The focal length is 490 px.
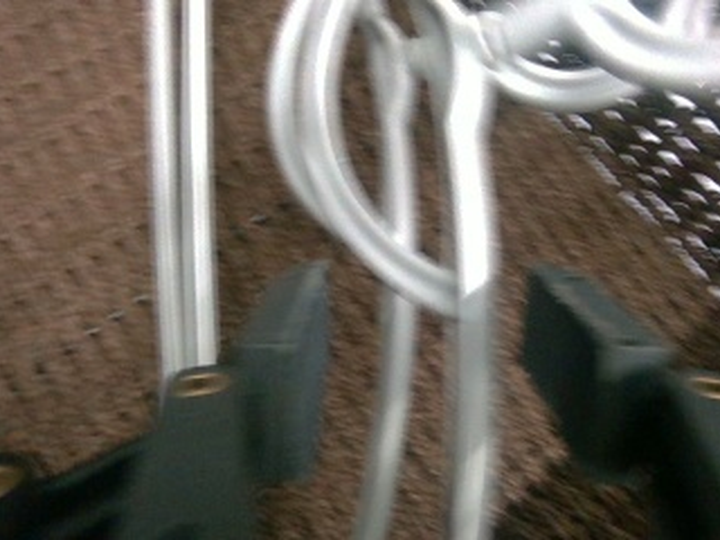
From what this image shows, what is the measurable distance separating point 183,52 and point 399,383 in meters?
0.17

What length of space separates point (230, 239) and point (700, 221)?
7.25 inches

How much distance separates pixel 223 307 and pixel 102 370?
47 millimetres

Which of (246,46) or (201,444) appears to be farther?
(246,46)

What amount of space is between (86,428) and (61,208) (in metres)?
0.08

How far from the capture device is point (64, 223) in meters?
0.19

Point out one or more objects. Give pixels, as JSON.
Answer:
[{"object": "hangers", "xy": [469, 226]}]

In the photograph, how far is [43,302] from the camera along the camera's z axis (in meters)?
0.18

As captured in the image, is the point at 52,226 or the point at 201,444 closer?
the point at 201,444

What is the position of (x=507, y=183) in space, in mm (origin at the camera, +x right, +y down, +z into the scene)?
(63, -37, 205)

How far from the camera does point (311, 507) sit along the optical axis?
0.18m

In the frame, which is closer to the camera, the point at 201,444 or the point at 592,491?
the point at 201,444

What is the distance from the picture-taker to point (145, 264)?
18.9cm

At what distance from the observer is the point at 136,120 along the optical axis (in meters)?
0.20

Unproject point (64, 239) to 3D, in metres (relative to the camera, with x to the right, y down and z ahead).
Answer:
(-0.113, -0.012, 0.191)

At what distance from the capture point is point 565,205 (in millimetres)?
202

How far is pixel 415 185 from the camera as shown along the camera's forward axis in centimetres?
20.7

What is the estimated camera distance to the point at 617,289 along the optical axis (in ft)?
0.64
